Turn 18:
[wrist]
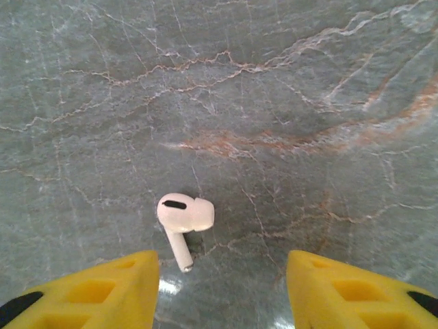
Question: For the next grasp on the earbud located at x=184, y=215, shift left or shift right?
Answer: left

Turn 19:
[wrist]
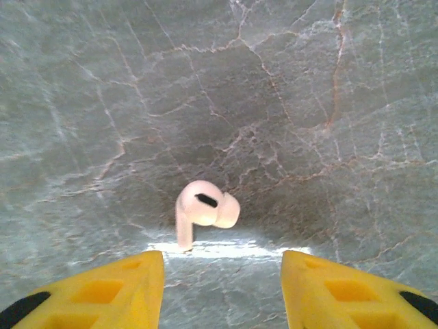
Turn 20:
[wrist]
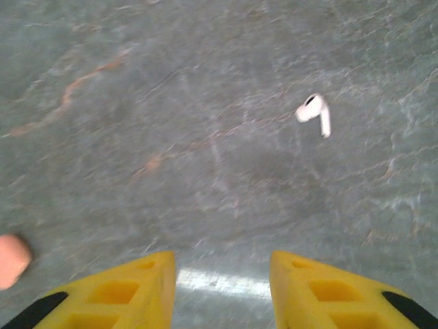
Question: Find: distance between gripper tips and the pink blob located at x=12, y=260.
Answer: about 12 in

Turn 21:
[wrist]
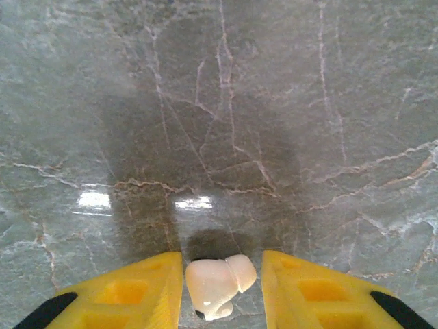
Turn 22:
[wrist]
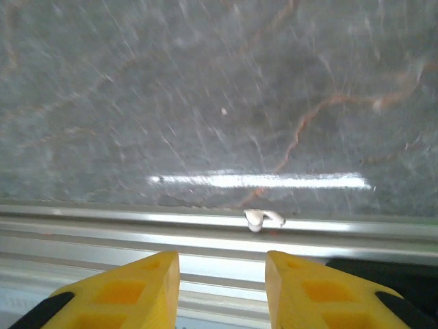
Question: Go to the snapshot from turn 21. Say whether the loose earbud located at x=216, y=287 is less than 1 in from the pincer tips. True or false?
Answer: true

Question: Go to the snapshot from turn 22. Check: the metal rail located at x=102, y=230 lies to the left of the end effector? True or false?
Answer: true

